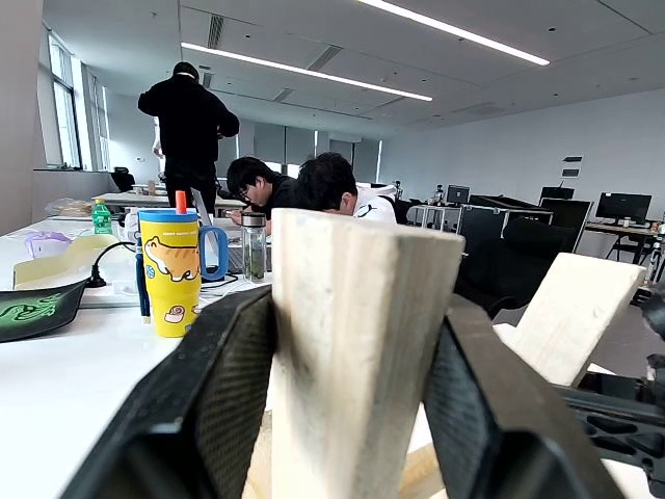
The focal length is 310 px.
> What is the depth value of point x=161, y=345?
50.9cm
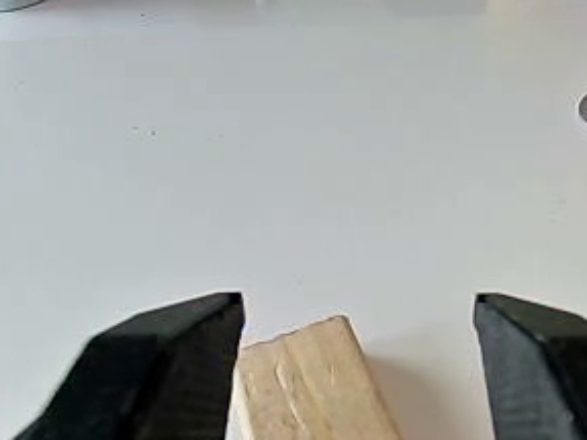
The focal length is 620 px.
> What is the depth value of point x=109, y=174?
29.4cm
